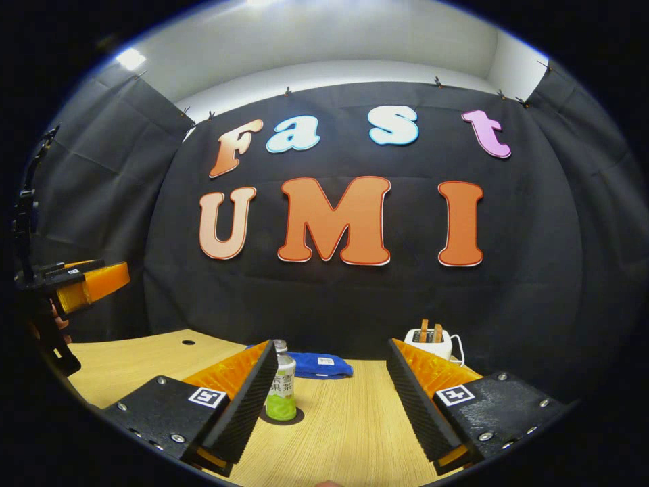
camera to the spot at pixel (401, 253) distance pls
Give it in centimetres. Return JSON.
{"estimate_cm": 58.0}
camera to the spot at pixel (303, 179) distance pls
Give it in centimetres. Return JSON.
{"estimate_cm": 69.5}
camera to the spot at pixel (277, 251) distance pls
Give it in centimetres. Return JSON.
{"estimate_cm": 67.7}
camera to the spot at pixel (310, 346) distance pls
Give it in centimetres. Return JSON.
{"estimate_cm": 61.3}
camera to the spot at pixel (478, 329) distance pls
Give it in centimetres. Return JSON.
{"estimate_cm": 48.3}
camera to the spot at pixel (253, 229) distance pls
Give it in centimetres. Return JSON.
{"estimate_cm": 71.2}
